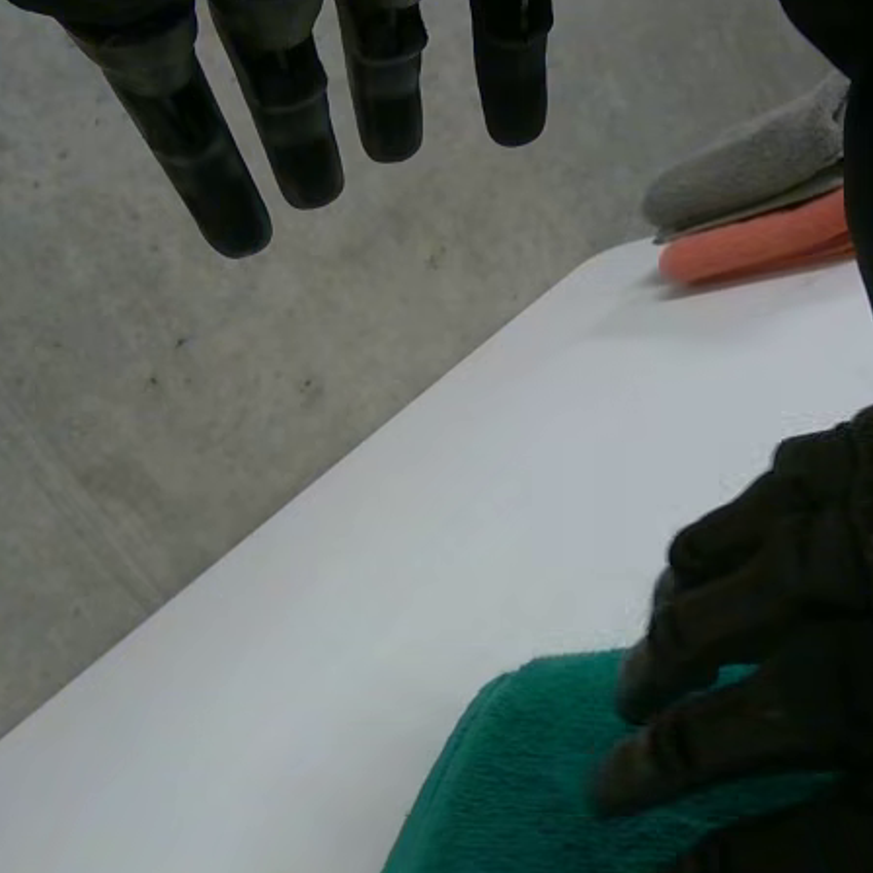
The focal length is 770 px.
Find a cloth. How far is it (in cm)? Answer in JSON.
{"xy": [776, 162], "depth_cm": 55.9}
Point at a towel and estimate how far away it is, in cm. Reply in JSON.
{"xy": [801, 236], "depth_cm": 57.0}
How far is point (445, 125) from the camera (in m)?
0.837
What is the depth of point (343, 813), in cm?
31.1
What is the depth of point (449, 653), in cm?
37.3
